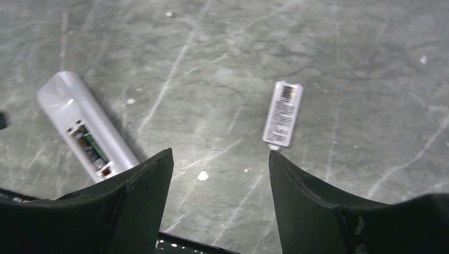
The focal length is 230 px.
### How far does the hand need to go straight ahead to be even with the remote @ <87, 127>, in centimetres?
6.0cm

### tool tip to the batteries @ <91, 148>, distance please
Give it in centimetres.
15.2cm

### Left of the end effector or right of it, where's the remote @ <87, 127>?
left

